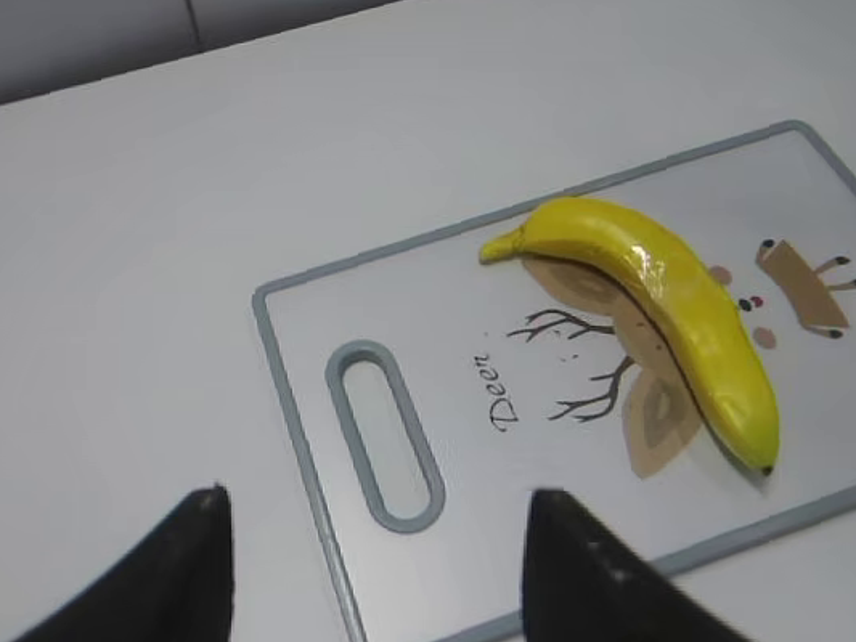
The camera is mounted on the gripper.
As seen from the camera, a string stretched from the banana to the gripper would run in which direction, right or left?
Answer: Left
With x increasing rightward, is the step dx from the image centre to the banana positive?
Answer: Yes
